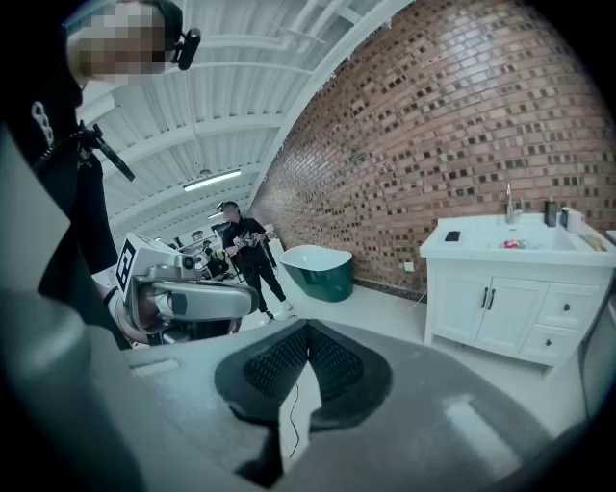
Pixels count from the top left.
Say how far the spot at pixel [324, 198] is from the spot at pixel [367, 207]. (Unit: metres) Approx. 0.65 metres
Which is nearer to us in this shot, the spot at pixel [379, 154] or the spot at pixel [324, 198]? The spot at pixel [379, 154]
Tell which is farther away: the spot at pixel [401, 212] or the spot at pixel [290, 263]. The spot at pixel [290, 263]
Is the spot at pixel [269, 131] located more distant from the camera compared to the spot at pixel [367, 207]? Return a boolean. True
How far is the spot at pixel [315, 294] from where the picture was taken, in metres? Approx. 1.95 metres
